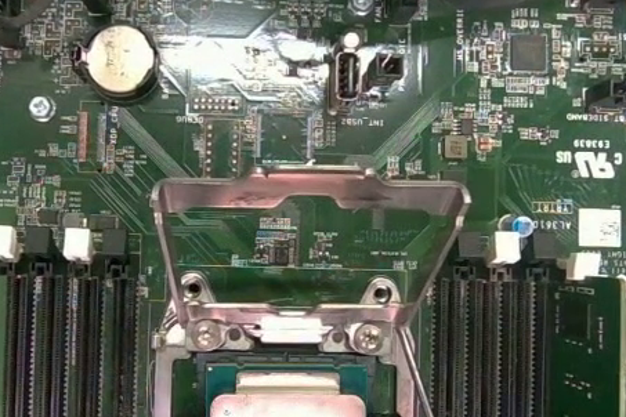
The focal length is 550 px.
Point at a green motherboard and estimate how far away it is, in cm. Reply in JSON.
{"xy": [553, 107], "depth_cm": 16.7}
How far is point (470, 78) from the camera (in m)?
0.17
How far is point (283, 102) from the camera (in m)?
0.17
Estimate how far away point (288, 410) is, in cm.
14.5
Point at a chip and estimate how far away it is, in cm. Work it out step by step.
Pixel: (528, 51)
Edges: (510, 53), (546, 53)
Size in the image = 546 - 510 = 36 px
Physical size ≈ 1.1 cm
Depth = focal length × physical size / size in the image = 550 × 1.1 / 36 = 16.8 cm
